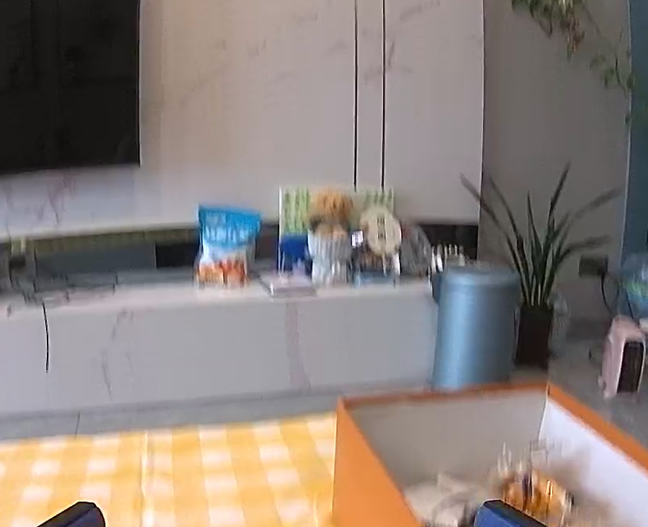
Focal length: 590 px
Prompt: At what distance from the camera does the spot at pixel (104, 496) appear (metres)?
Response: 0.49 meters

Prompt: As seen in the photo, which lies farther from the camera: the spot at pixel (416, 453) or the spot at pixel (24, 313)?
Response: The spot at pixel (24, 313)

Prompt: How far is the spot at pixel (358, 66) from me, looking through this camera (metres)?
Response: 1.85 meters

